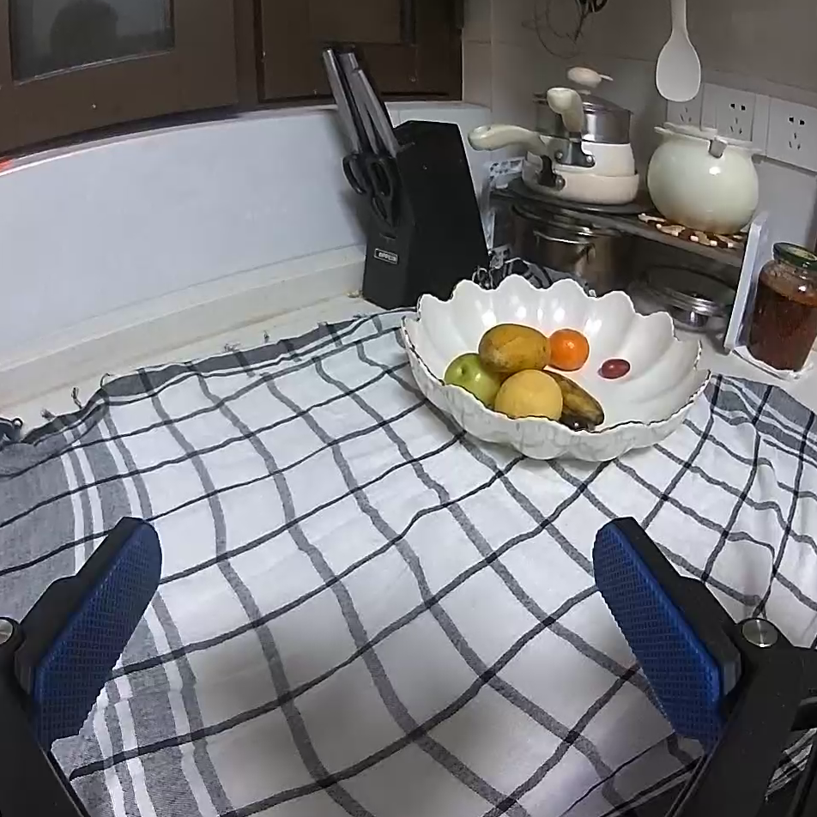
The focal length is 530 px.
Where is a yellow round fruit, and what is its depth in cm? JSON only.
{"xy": [528, 394], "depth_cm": 39.8}
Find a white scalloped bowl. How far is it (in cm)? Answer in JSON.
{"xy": [642, 405], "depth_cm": 45.1}
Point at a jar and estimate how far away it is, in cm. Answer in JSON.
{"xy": [790, 297], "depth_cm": 47.4}
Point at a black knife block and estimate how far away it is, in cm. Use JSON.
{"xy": [437, 243], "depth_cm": 63.2}
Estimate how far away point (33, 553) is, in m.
0.318
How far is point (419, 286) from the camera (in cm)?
64.2
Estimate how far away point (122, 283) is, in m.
0.541
